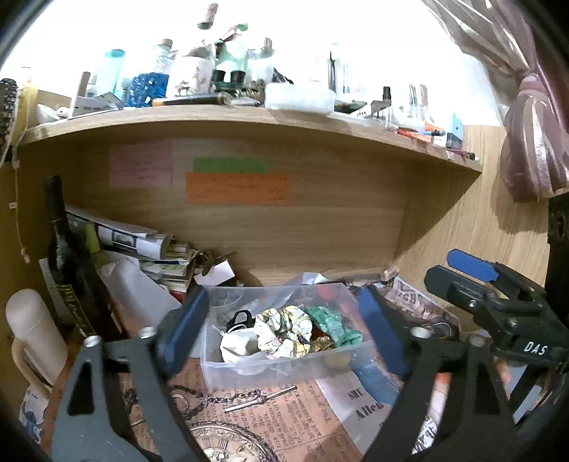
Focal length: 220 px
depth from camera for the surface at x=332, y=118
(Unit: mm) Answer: 198 mm
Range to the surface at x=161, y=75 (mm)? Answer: 178 mm
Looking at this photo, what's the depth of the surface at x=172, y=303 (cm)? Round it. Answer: 32 cm
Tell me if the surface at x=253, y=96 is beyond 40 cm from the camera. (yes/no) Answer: no
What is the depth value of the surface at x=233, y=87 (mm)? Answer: 214 mm
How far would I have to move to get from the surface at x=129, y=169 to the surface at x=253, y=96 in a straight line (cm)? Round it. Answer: 31 cm
